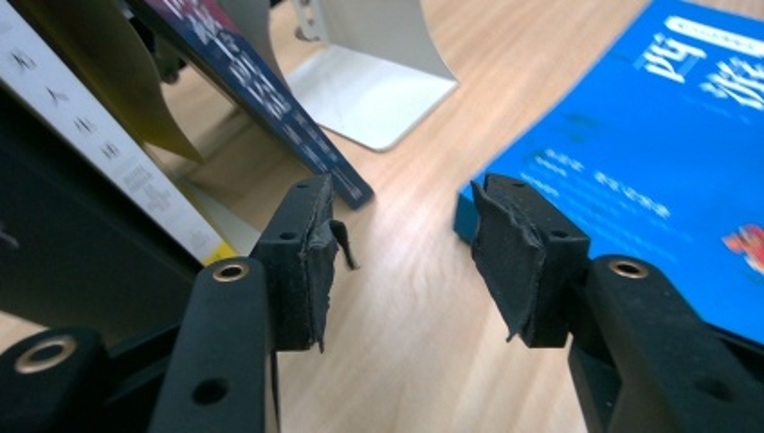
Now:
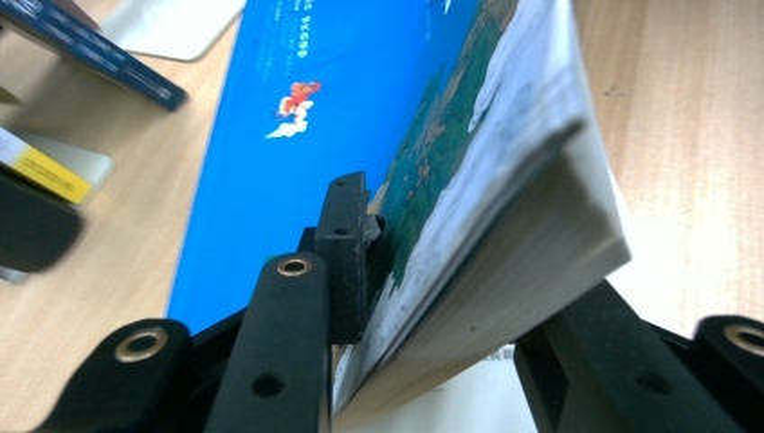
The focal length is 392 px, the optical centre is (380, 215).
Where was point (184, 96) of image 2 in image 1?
[371, 196]
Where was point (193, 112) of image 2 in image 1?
[377, 217]
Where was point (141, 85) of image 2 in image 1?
[339, 185]
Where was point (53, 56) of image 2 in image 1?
[229, 106]
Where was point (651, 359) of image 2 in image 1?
on the gripper
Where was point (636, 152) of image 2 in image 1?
out of view
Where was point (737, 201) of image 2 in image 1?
out of view
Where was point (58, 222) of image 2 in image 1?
hidden
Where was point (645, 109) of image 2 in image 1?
out of view
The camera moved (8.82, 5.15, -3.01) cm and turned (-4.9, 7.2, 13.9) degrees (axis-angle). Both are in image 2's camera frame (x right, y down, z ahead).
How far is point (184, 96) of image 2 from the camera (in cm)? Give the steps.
Same point in image 1: (371, 196)
Lens distortion: small
With the camera's turn undone = (371, 196) rotated by (4.9, -7.2, -13.9) degrees = (313, 171)
Shift in x = 313 - 184 = 129 px
Pixels from centre = 313 - 380 = -67 px
Depth = (focal length * move right - pixels from centre * move ahead) / shift = (392 * 8.82 - (-67) * (-3.01)) / 129 = (3457.44 - 201.67) / 129 = 3255.77 / 129 = 25.2 cm
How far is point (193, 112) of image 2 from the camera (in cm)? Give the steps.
Same point in image 1: (377, 217)
Lens distortion: small
With the camera's turn undone = (377, 217) rotated by (4.9, -7.2, -13.9) degrees = (324, 190)
Shift in x = 324 - 193 = 131 px
Pixels from centre = 324 - 380 = -56 px
Depth = (focal length * move right - pixels from centre * move ahead) / shift = (392 * 8.82 - (-56) * (-3.01)) / 131 = (3457.44 - 168.56) / 131 = 3288.88 / 131 = 25.1 cm
